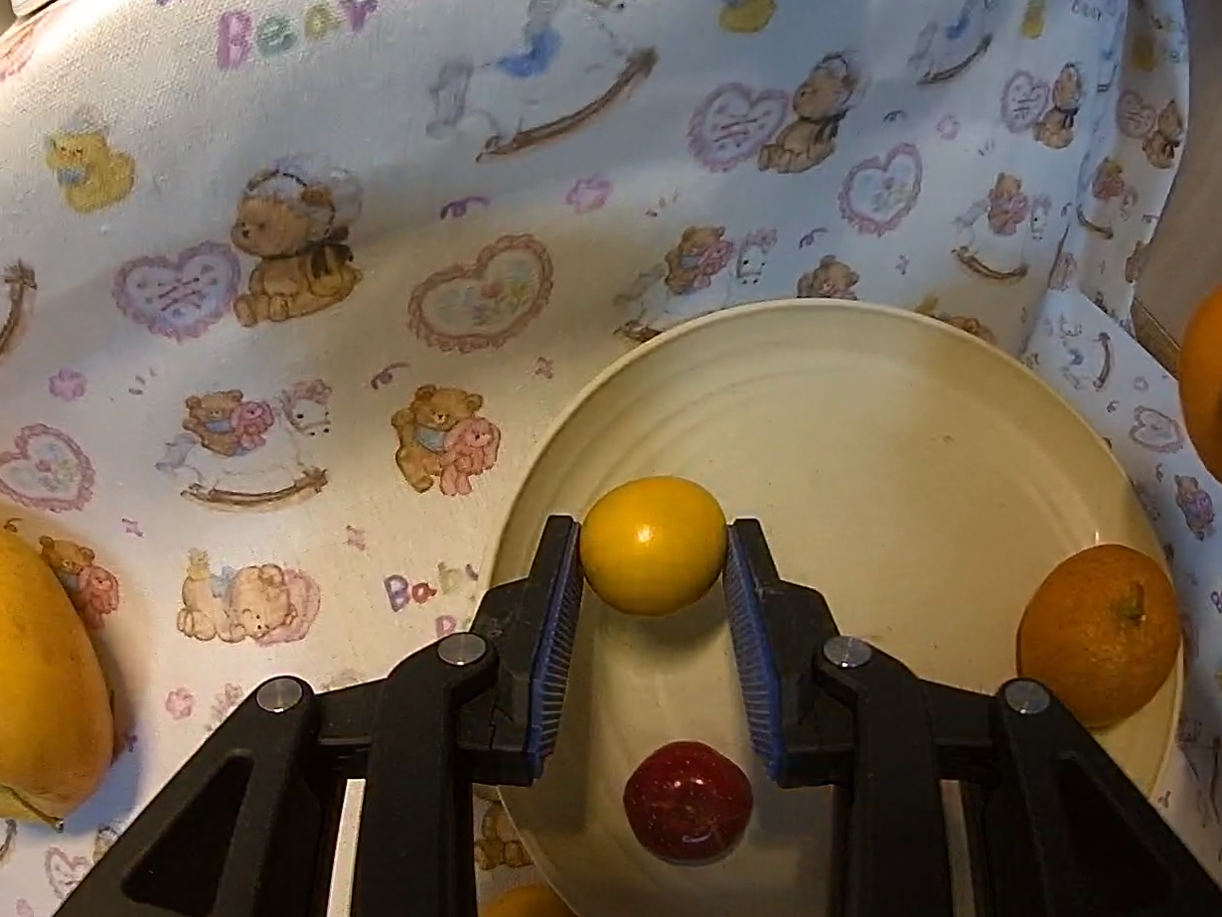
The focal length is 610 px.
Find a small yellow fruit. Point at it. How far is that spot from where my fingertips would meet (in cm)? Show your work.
Where the fingertips would meet: at (644, 536), depth ≈ 13.1 cm
Small yellow fruit: at (651, 545), depth ≈ 10.7 cm
Ahead = object depth − fingertip depth = 10.7 − 13.1 = -2.4 cm
Right of the fingertips ≈ 0.1 cm
Down from the fingertips ≈ -0.5 cm
Distance = √(ahead² + right² + down²) = √((-2.4)² + 0.1² + (-0.5)²) = 2.5 cm
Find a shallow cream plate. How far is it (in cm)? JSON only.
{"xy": [916, 478], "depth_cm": 16.9}
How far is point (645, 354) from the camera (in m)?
0.165
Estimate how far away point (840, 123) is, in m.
0.156
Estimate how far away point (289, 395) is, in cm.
12.8
